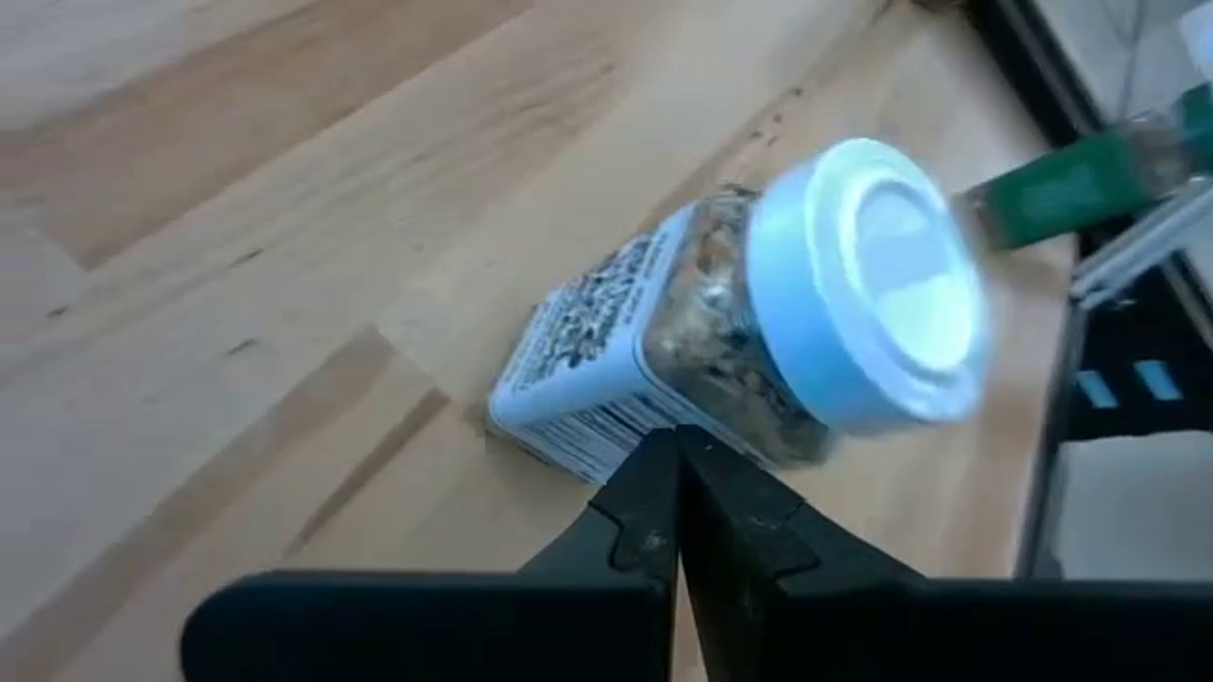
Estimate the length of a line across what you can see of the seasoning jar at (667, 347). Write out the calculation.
True size ≈ 10.7 cm
Edge pixels: (489, 399), (973, 259)
Apparent size = √((973 − 489)² + (399 − 259)²) = 504 px
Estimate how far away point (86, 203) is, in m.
0.13
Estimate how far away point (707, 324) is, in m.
0.09
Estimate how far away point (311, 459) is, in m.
0.14
